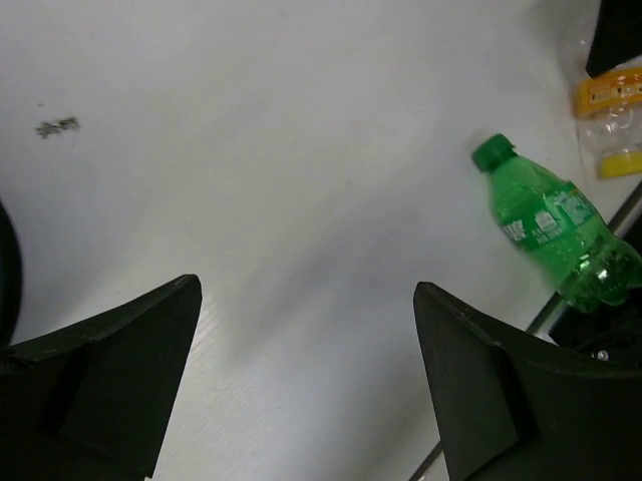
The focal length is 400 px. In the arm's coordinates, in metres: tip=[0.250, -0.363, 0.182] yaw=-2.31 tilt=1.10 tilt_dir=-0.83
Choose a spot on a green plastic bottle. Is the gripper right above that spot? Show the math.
Green plastic bottle: at (543, 210)
Going straight down, the gripper lands at: (278, 307)
Error right in the picture: about 0.195 m
Error up in the picture: about 0.072 m
Picture right, in the arm's axes = (cos(yaw), sin(yaw)) = (cos(-2.31), sin(-2.31)) = (-0.674, -0.739)
Picture up, in the arm's axes = (-sin(yaw), cos(yaw)) = (0.739, -0.674)
Move = error right * picture right + error up * picture up = 0.195 * (-0.674, -0.739) + 0.072 * (0.739, -0.674) = (-0.078, -0.193) m
Target = tip + move = (0.250, -0.363) + (-0.078, -0.193) = (0.172, -0.556) m
Length of the move = sqrt((-0.078)^2 + (-0.193)^2) = 0.208 m
Lined up (within 0.02 m)? 0.208 >= 0.02, so no
